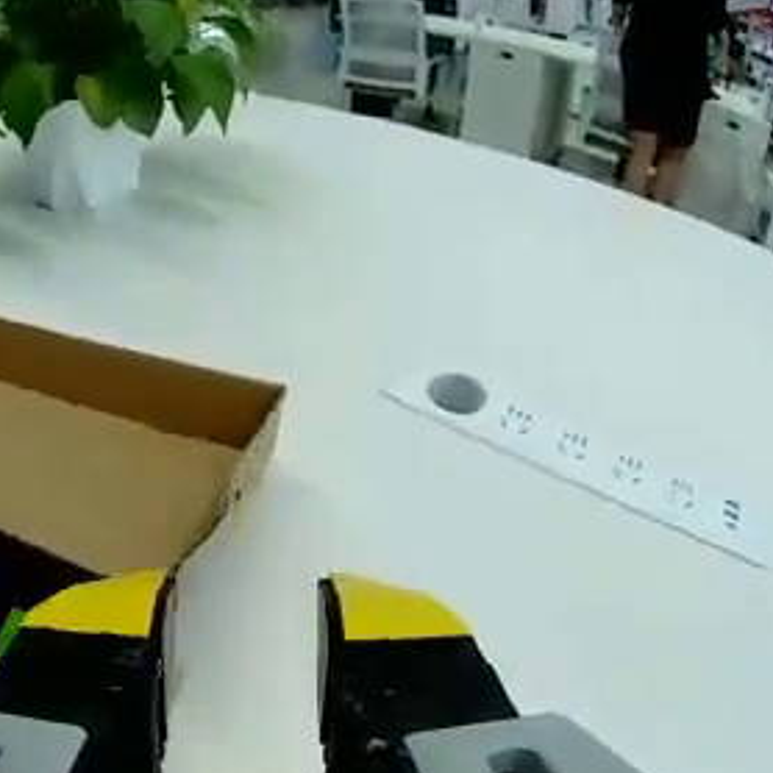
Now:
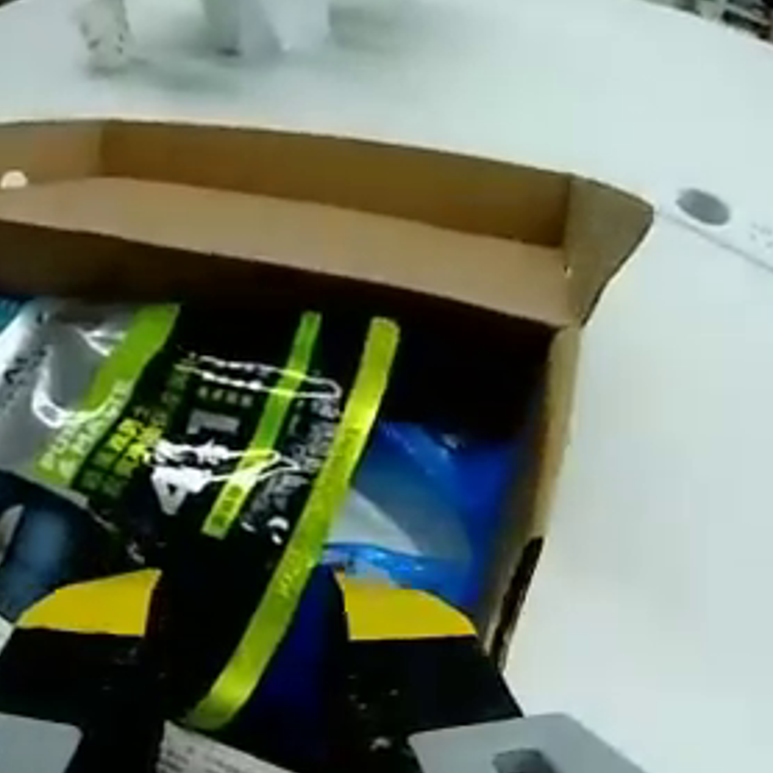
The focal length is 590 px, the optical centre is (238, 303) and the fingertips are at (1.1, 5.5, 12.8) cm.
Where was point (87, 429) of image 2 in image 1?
out of view
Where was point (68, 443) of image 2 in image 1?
out of view
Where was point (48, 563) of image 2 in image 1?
out of view
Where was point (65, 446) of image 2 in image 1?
out of view
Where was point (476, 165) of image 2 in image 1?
[202, 372]
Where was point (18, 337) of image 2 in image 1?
out of view
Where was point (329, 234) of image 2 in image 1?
[55, 447]
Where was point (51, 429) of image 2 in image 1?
out of view
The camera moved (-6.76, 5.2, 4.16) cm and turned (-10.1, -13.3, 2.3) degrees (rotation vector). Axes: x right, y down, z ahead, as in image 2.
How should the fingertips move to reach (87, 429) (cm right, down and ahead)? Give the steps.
Match in image 1: out of view, so can't triangulate
Estimated depth ≈ 17.3 cm
Right of the camera ≈ -4.6 cm
Down from the camera ≈ 3.8 cm
From the fingertips = (right, down, depth) − fingertips = (-4.6, 3.8, 17.3) − (1.1, 5.5, 12.8) = (-5.7, -1.7, 4.5) cm
Between the fingers? no
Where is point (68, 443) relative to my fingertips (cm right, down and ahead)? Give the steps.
Match in image 1: out of view, so can't triangulate
Estimated depth ≈ 17.2 cm
Right of the camera ≈ -5.2 cm
Down from the camera ≈ 4.3 cm
From the fingertips = (right, down, depth) − fingertips = (-5.2, 4.3, 17.2) − (1.1, 5.5, 12.8) = (-6.3, -1.2, 4.4) cm
Between the fingers? no
